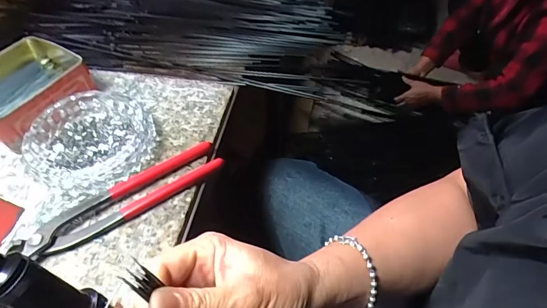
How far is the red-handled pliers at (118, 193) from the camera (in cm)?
34.9
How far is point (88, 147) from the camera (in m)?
0.375
